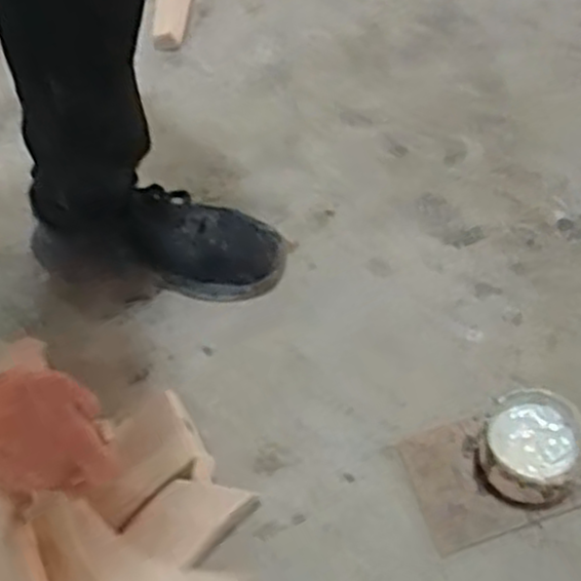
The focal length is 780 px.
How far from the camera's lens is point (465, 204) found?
812 millimetres

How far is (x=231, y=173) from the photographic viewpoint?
0.887m

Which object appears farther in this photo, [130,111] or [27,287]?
[27,287]

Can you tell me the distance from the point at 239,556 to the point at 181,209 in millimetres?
334

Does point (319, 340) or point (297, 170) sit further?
point (297, 170)

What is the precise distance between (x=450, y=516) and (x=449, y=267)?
0.255 metres

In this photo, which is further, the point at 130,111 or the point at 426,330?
the point at 426,330

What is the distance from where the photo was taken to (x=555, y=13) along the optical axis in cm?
99.4

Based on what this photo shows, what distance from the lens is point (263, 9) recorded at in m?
1.063

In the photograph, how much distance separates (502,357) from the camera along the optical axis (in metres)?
0.702

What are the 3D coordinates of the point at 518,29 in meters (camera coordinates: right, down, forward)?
(0.301, -0.345, 0.994)

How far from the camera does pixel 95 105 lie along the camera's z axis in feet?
2.031

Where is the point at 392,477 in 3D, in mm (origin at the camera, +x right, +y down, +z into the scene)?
(87, 158, 652)

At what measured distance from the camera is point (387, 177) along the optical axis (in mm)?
856

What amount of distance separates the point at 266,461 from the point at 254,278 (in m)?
0.183

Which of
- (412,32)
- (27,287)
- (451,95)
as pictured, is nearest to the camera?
(27,287)

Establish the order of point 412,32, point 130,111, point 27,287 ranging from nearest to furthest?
point 130,111, point 27,287, point 412,32

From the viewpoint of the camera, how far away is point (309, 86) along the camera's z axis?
0.952 m

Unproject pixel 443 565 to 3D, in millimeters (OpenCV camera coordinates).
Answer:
(121, 216, 605)

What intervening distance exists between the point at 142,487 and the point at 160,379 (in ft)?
0.427

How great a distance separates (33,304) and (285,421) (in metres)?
0.300

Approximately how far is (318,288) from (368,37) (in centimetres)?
40.1

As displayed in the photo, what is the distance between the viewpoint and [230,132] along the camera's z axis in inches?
36.66
